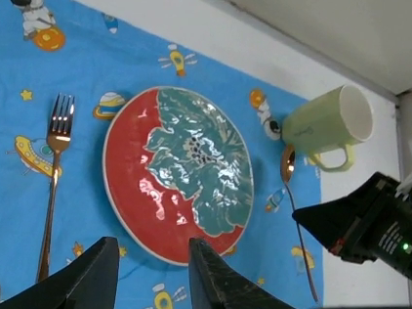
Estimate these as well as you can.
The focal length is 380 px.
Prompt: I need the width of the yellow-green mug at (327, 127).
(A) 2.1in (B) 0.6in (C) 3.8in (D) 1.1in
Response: C

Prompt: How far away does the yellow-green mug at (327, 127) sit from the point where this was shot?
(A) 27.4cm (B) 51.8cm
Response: B

